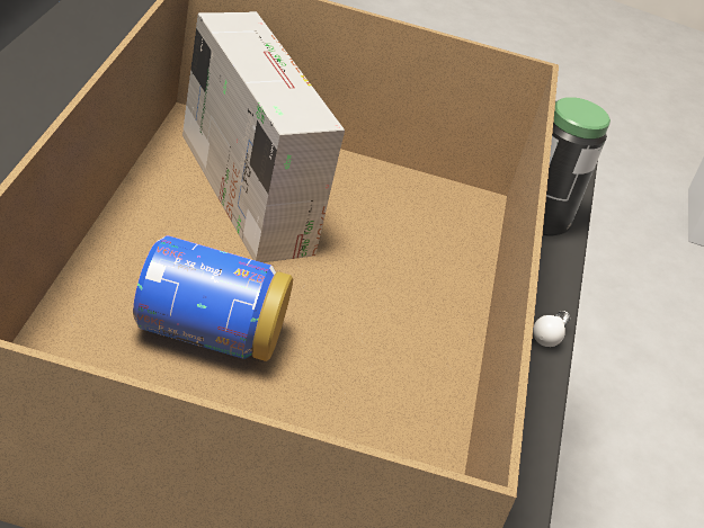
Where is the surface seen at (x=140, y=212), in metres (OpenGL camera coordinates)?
(-0.208, 0.051, -1.086)

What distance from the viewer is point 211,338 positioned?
3.007 feet

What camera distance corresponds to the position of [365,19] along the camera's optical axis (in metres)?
1.152

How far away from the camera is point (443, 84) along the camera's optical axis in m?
1.179

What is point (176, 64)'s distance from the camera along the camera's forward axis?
1204 millimetres

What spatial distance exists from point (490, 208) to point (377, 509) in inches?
22.64

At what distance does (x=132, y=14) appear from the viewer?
4.601ft

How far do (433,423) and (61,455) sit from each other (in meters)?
0.336

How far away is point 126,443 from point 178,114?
1.967 feet

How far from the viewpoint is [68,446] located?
0.724 metres

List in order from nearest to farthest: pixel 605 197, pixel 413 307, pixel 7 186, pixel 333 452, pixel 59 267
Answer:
pixel 333 452 → pixel 7 186 → pixel 59 267 → pixel 413 307 → pixel 605 197

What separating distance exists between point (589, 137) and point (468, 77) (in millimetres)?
145

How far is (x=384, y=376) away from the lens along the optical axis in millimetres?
975

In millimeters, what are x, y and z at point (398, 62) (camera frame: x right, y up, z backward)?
(49, 214, -1174)

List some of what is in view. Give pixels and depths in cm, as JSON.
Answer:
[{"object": "box", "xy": [260, 135], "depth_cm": 100.8}, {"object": "bulb", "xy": [551, 329], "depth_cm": 103.7}, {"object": "jar", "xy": [212, 298], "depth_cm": 90.4}]

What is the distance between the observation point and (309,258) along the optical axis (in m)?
1.084

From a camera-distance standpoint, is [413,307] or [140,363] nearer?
[140,363]

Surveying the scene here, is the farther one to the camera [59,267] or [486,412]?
[59,267]
